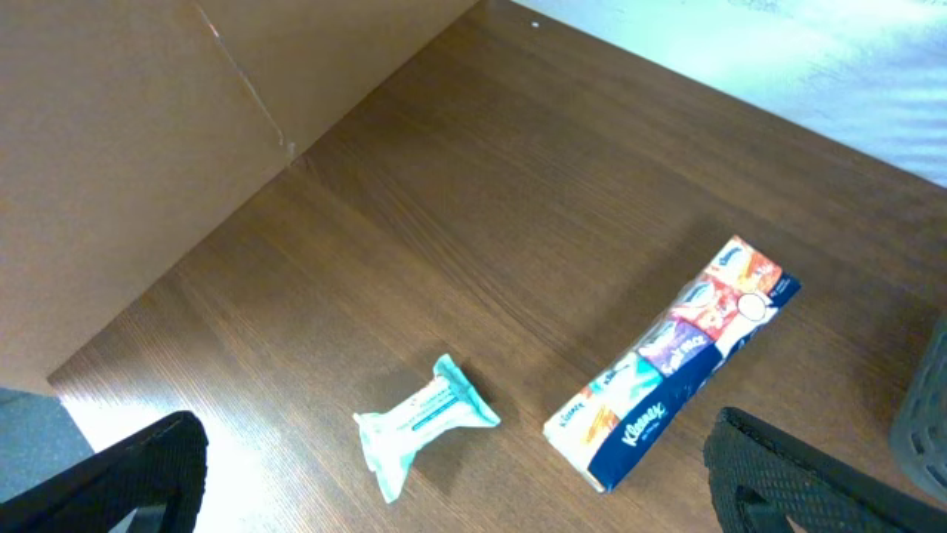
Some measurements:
gripper lateral delta to the long Kleenex tissue pack at (602, 430)	4.3 inches to the right
the teal wipes packet at (446, 406) lateral offset	1.0 inches to the left
tool tip to the long Kleenex tissue pack at (602, 430) along axis	9.1 inches
